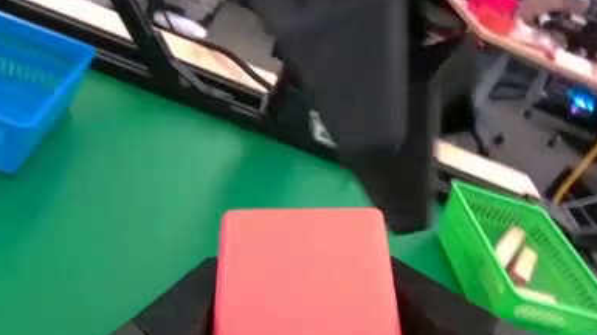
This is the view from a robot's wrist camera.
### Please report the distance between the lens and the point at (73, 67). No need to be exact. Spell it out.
forty-three centimetres

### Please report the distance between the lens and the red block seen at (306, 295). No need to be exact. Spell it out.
nine centimetres

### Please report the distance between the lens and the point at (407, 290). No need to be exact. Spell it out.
nine centimetres

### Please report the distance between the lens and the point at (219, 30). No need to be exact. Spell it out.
two hundred ninety-four centimetres

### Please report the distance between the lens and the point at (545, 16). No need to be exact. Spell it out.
two hundred twenty-five centimetres

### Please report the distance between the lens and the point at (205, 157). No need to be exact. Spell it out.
forty-six centimetres

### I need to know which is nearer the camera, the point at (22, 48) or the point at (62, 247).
the point at (62, 247)

